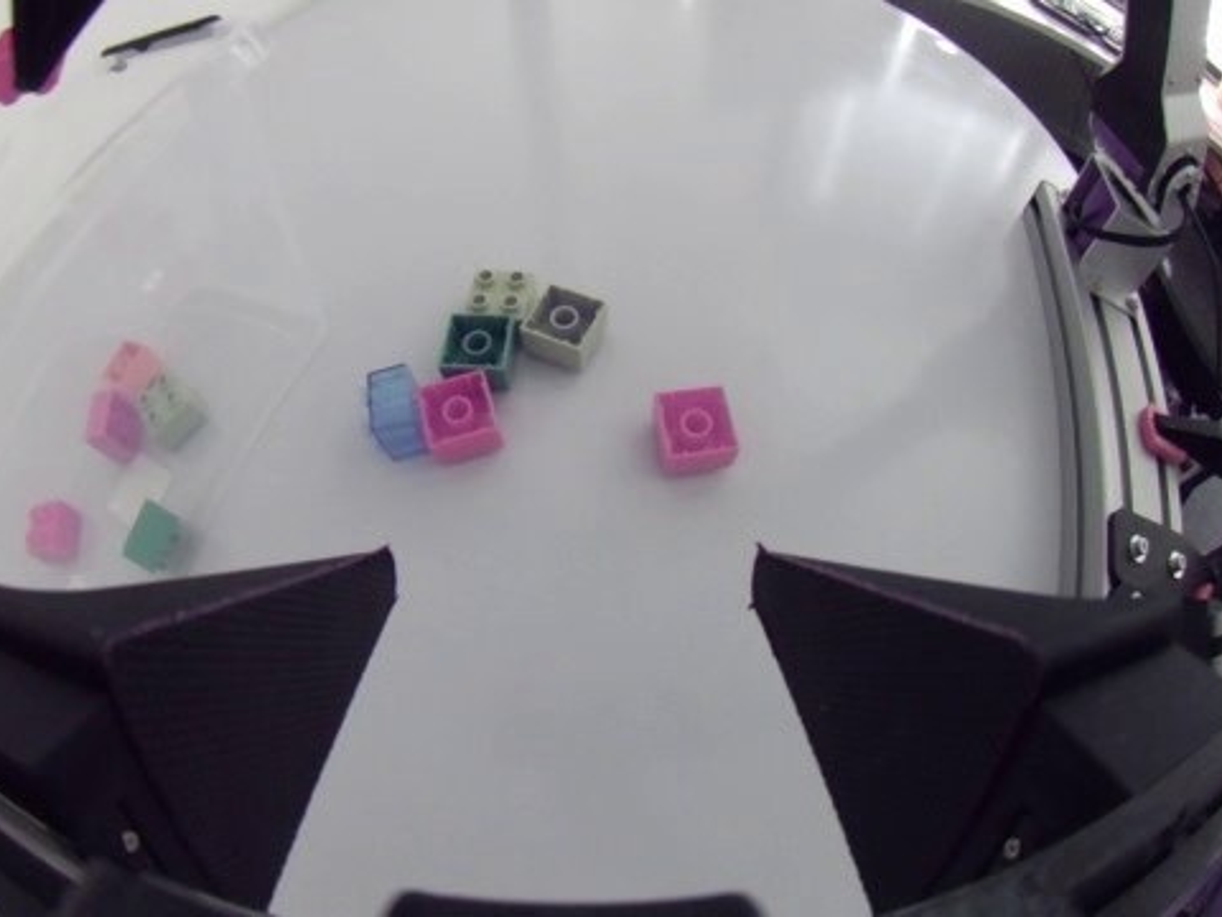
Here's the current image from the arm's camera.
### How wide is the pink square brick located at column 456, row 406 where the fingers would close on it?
Probably around 3.2 cm.

